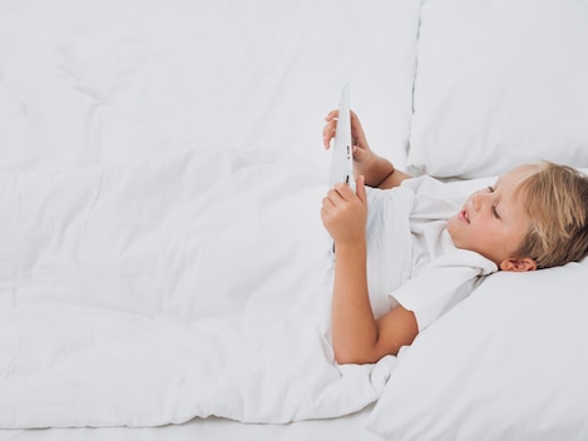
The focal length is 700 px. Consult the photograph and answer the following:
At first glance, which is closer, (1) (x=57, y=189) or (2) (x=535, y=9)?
(1) (x=57, y=189)

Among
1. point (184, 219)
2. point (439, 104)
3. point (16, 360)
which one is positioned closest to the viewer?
point (16, 360)

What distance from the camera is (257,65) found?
1621mm

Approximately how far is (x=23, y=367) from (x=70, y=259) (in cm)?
20

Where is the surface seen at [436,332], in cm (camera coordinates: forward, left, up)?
(94, -19, -15)

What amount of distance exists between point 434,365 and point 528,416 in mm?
128

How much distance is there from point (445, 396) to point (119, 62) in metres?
1.11

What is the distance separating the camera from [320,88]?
155cm

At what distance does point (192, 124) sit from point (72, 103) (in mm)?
253

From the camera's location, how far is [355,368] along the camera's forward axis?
1005 mm

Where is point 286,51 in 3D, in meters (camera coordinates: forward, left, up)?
(1.66, 0.02, 0.40)

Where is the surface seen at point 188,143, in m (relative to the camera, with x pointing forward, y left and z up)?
(1.41, 0.21, 0.16)

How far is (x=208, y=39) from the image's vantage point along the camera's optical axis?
169cm

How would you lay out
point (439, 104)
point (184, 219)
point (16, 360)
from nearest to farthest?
point (16, 360) < point (184, 219) < point (439, 104)

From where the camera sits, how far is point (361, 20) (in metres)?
1.76

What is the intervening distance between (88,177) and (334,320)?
50 centimetres

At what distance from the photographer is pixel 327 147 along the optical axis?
1.26m

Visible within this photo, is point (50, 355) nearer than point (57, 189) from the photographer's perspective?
Yes

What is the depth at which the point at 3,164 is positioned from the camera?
130cm

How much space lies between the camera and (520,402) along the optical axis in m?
0.84

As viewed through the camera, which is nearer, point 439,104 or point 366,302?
point 366,302

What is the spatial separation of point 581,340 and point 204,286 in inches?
21.8

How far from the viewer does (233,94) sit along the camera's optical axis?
60.7 inches
